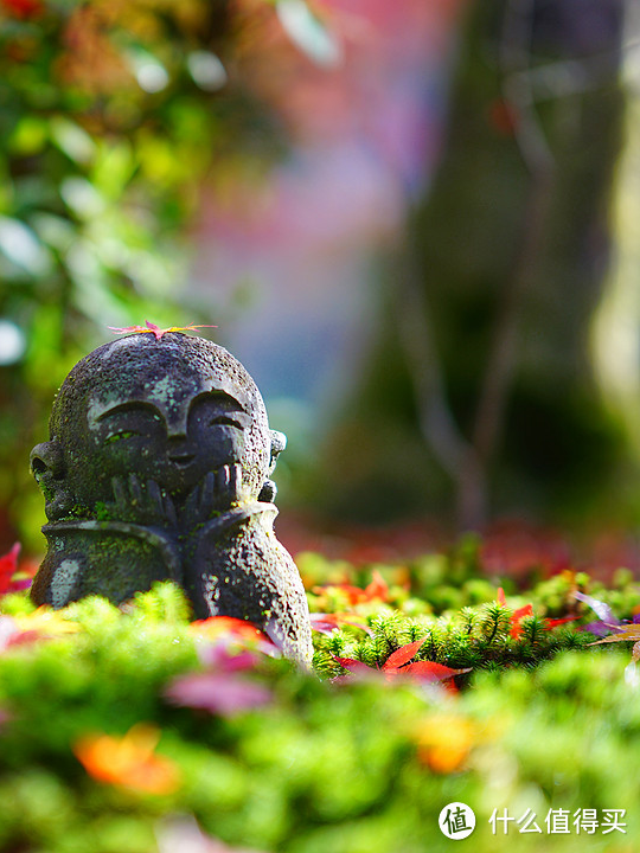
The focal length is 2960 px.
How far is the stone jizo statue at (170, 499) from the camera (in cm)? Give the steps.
Edges: (97, 348), (309, 665)
Physical span ≈ 18.9 cm
Span in the image = √((309 - 97)² + (665 - 348)²) = 381 px
Depth = focal length × physical span / span in the image = 2960 × 18.9 / 381 = 146.8 cm
